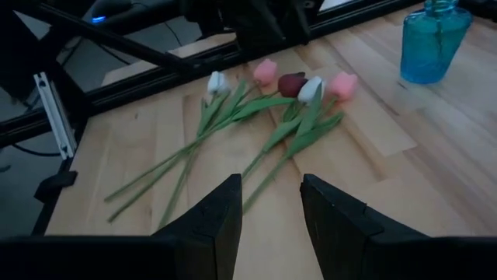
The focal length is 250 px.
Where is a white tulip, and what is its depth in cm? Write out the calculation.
Pixel: (218, 85)
Endpoints: (207, 84), (227, 80)
Size in pixels = sqrt((227 - 207)**2 + (84 - 80)**2) = 20 px
True size ~ 3.4 cm
Depth = focal length * true size / size in pixels = 250 * 3.4 / 20 = 42.5 cm
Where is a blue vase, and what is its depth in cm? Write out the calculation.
Pixel: (437, 24)
Endpoints: (404, 25), (455, 52)
Size in pixels = sqrt((455 - 404)**2 + (52 - 25)**2) = 58 px
True size ~ 6.9 cm
Depth = focal length * true size / size in pixels = 250 * 6.9 / 58 = 29.7 cm
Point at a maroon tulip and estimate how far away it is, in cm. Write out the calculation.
Pixel: (292, 82)
Endpoints: (278, 85), (303, 85)
Size in pixels = 303 - 278 = 25 px
True size ~ 3.7 cm
Depth = focal length * true size / size in pixels = 250 * 3.7 / 25 = 37.0 cm
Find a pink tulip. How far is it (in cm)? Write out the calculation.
Pixel: (265, 72)
Endpoints: (256, 82), (275, 63)
Size in pixels = sqrt((275 - 256)**2 + (82 - 63)**2) = 27 px
True size ~ 4.4 cm
Depth = focal length * true size / size in pixels = 250 * 4.4 / 27 = 40.7 cm
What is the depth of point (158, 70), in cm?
51.5
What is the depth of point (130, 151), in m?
0.395
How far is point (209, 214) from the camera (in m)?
0.069
